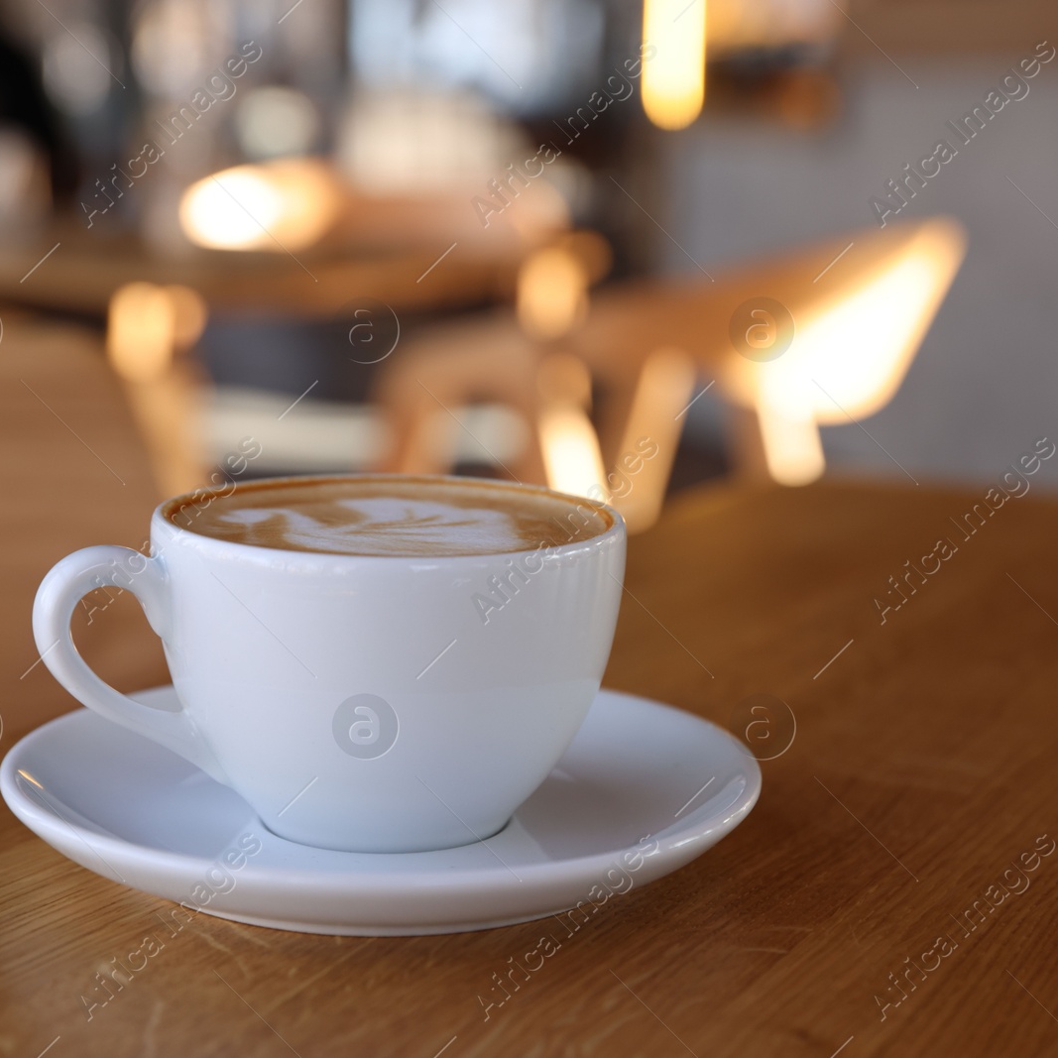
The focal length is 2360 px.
measured depth of the wooden chair located at <658, 352> ... 208.1 centimetres
nearer the camera, the white ceramic cup or the spot at <857, 22> ... the white ceramic cup
the coffee distance from viewpoint ... 48.5 centimetres
